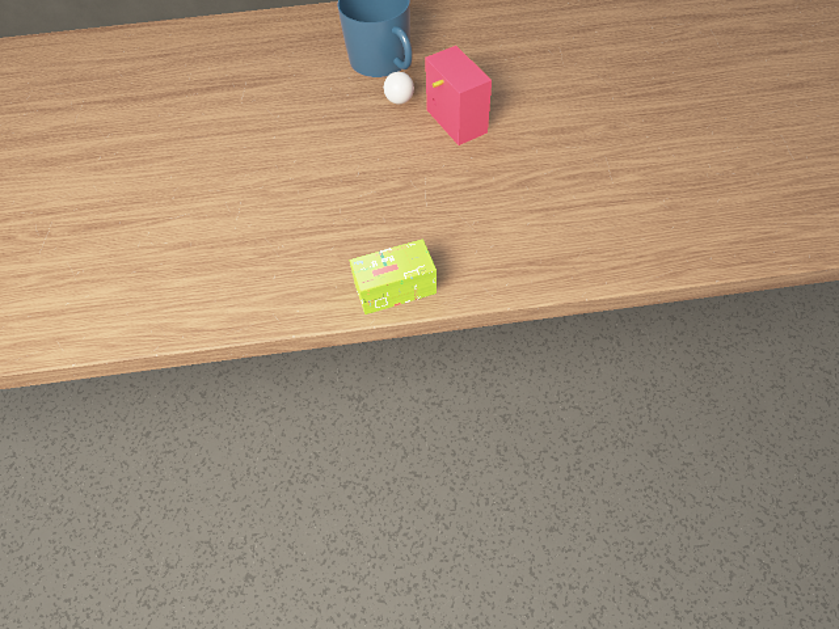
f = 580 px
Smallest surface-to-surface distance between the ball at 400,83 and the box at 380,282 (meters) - 0.255 metres
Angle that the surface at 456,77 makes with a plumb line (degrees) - 89°
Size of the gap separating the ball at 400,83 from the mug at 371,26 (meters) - 0.014 metres
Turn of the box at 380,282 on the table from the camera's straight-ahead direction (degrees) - 75°
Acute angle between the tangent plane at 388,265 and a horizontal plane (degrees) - 0°
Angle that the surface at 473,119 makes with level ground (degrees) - 90°
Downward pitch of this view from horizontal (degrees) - 58°
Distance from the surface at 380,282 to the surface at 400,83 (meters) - 0.316 metres
